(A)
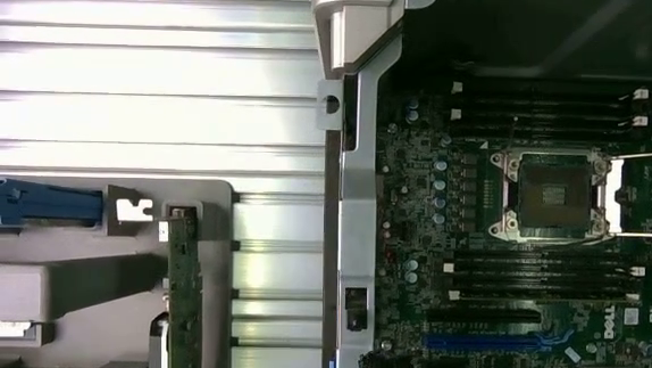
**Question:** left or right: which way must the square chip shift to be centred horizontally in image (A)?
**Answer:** left

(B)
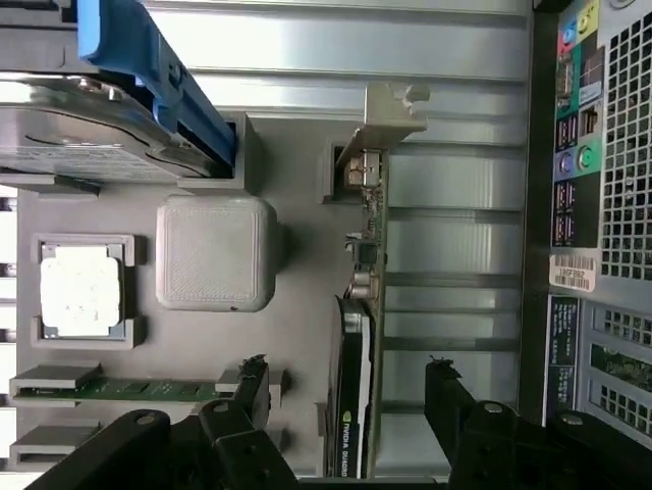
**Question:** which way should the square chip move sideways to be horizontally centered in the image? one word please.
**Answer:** right

